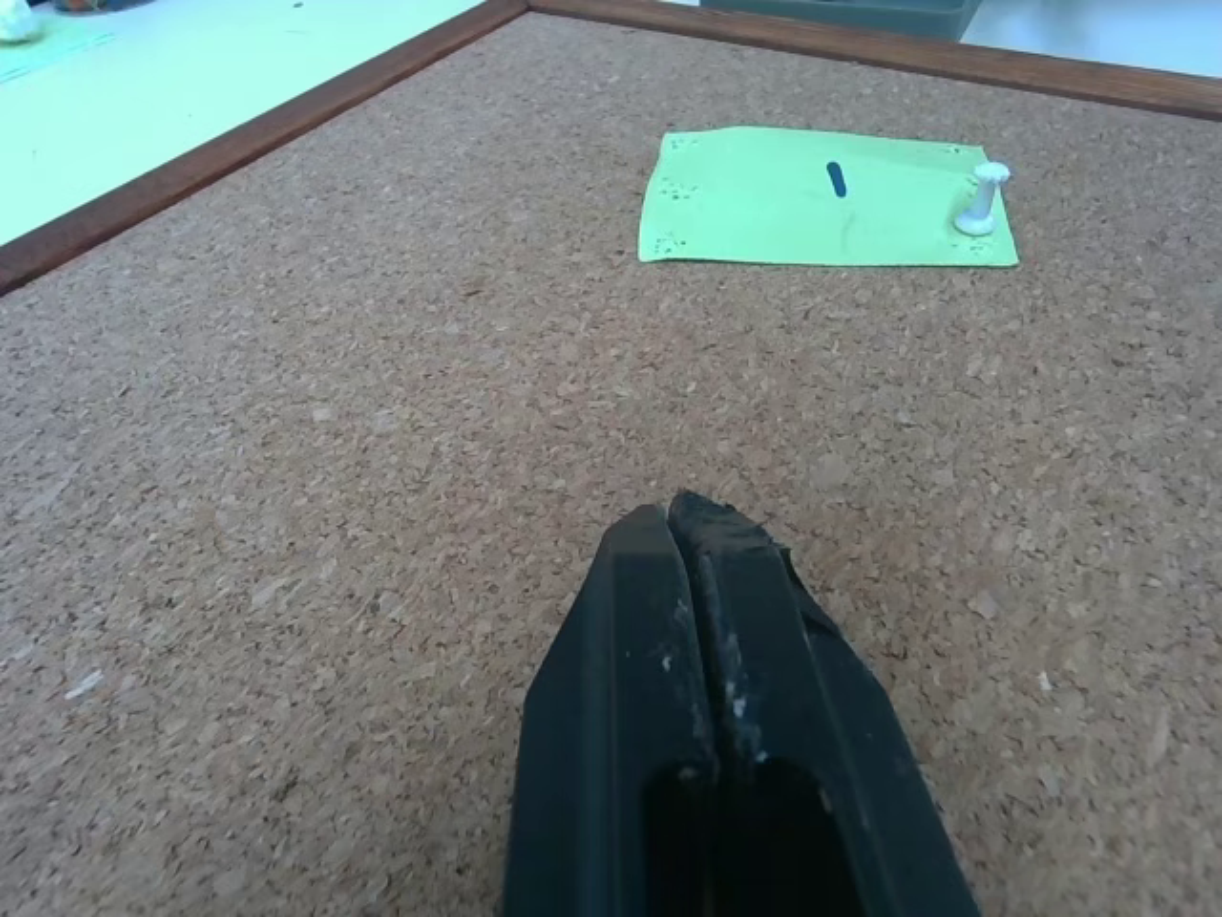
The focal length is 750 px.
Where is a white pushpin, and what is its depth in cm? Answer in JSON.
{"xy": [980, 197], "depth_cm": 15.0}
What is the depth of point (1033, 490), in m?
0.109
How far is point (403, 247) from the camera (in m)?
0.164
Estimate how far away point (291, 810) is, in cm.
8.8
